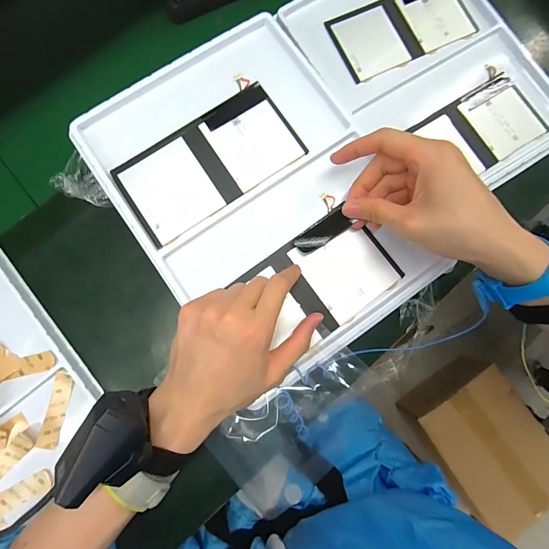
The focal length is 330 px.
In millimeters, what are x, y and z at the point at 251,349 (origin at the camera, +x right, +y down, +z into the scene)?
(-18, 55, 253)

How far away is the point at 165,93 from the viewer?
1.058 feet

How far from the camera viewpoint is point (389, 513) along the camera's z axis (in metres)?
0.315

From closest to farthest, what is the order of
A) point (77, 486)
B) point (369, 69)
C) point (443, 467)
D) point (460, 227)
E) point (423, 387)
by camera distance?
point (77, 486) < point (460, 227) < point (369, 69) < point (443, 467) < point (423, 387)

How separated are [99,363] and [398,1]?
57.5cm

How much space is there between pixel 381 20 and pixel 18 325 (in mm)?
566

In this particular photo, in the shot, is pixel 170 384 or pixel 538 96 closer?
pixel 170 384

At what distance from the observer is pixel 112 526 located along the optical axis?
9.87 inches

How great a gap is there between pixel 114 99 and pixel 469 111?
411mm

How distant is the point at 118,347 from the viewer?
380mm

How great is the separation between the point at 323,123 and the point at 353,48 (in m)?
0.156

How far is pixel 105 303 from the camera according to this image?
0.386 m

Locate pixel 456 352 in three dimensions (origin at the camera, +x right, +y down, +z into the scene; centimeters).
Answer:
(58.3, 24.6, 110.9)

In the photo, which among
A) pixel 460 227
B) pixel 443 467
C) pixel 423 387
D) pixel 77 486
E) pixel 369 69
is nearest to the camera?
pixel 77 486

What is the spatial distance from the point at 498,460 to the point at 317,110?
1030 millimetres

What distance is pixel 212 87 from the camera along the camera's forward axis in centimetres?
32.5

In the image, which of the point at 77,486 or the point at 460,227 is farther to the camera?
the point at 460,227

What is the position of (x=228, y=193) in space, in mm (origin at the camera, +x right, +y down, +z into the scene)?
(-46, -80, 316)

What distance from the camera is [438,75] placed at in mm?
401

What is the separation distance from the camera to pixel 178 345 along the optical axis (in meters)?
0.268

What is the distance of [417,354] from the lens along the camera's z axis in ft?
3.721

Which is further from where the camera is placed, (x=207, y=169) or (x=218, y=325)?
(x=207, y=169)

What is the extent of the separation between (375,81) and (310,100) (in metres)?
0.124
